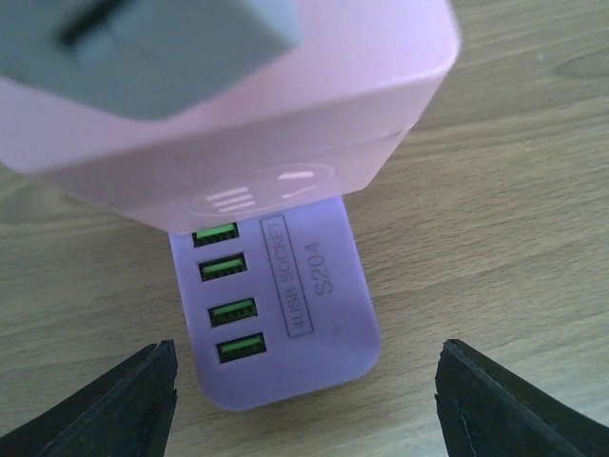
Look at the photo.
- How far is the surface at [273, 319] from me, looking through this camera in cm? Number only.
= 9.7
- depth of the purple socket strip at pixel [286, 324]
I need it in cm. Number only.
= 9.7
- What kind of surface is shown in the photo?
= A wooden surface
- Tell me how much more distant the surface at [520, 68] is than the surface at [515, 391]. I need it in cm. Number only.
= 8.1
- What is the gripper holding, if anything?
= Nothing; its fingers are open
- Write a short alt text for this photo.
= A pale purple power strip with four USB ports lies on a wooden surface, with two dark gripper fingers at the bottom of the view.
